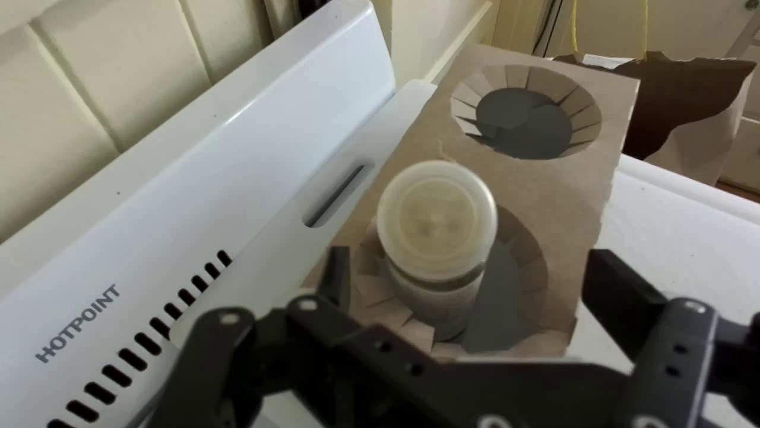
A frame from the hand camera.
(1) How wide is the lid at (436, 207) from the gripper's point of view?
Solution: 4.5 centimetres.
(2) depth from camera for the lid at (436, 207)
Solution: 16.5 centimetres.
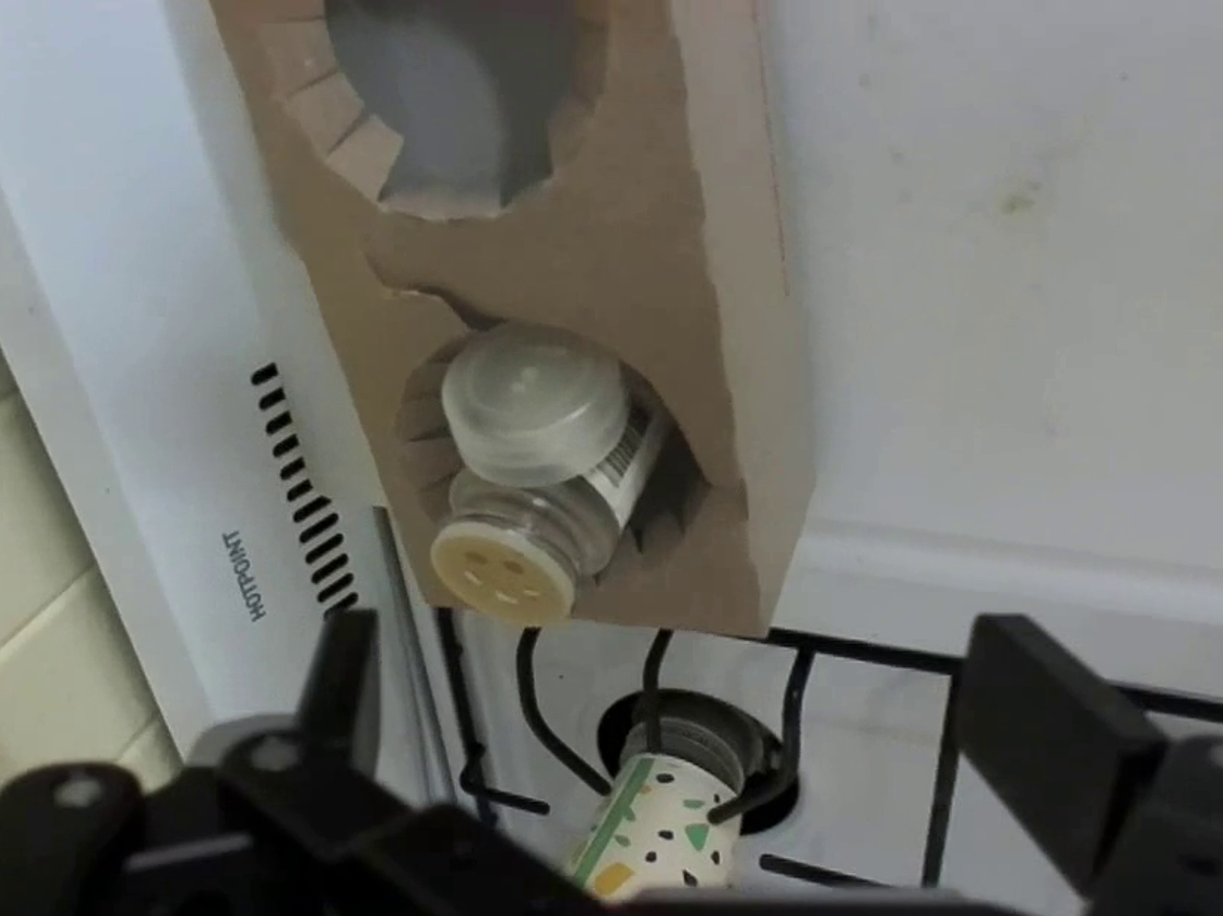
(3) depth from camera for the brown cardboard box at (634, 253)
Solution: 23.6 centimetres.
